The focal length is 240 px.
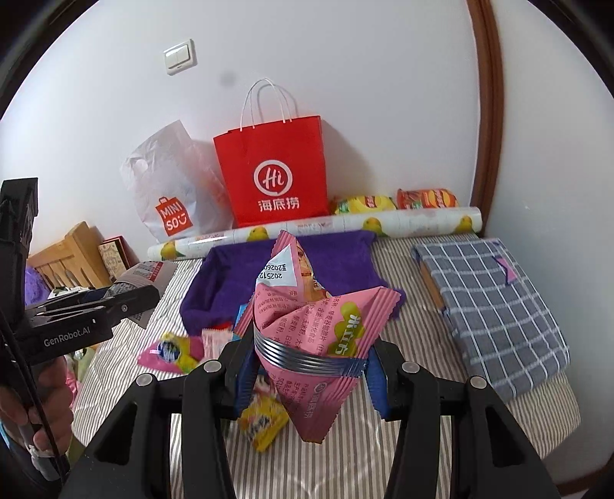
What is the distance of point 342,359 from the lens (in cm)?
8.3

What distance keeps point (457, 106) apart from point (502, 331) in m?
0.56

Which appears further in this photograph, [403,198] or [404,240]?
[403,198]

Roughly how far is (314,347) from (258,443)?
0.23 m

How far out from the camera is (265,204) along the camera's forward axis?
1.725 feet

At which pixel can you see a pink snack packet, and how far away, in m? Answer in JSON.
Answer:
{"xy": [318, 334], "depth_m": 0.083}

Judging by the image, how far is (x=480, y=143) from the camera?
0.49 metres

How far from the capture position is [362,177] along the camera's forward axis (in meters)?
0.60

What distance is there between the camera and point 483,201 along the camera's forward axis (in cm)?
57.0

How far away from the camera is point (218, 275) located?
18.00 inches

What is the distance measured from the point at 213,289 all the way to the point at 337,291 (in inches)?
9.33

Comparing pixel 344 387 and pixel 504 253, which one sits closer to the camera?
pixel 344 387

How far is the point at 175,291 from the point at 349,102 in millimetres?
598

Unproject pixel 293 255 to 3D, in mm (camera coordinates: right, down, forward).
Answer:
(-10, -3, 123)

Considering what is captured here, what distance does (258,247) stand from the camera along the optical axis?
0.51m

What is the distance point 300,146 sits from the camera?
17.27 inches

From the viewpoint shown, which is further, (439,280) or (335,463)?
(439,280)

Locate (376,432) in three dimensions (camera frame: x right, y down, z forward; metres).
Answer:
(0.076, 0.202, 0.218)
